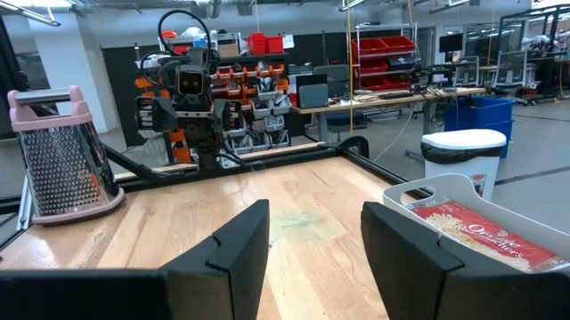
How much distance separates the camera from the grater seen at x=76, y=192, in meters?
Around 0.556 meters.

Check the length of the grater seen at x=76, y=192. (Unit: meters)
Around 0.248 meters.

